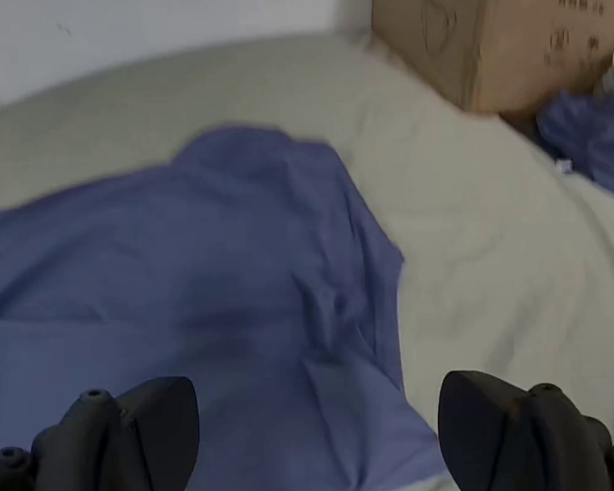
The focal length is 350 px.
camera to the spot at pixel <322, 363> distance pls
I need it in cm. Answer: Looks like 22.5 cm.
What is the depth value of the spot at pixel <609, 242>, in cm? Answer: The spot at pixel <609, 242> sits about 26.5 cm away.
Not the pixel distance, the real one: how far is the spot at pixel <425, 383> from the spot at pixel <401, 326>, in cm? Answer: Around 4.5 cm, point to point.
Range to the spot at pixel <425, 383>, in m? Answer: 0.210 m, roughly.
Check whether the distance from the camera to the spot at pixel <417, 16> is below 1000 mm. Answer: Yes.
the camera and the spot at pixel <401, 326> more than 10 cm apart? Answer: Yes.
